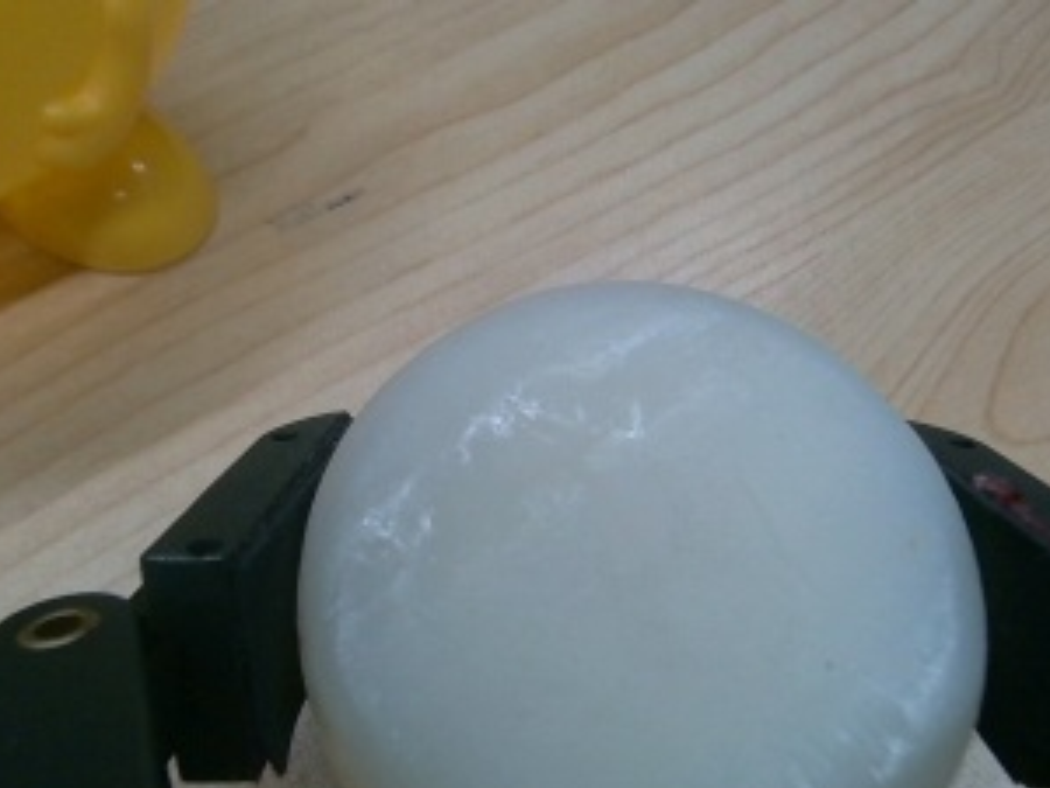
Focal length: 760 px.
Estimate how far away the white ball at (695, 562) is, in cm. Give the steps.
Physical size ≈ 6.2 cm
Endpoints: (306, 562), (971, 562)
Apparent size = 971 - 306 = 665 px
Distance from the camera = focal length * physical size / apparent size = 760 * 6.2 / 665 = 7.1 cm
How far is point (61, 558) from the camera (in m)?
0.113
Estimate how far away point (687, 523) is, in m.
0.067
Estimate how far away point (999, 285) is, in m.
0.138
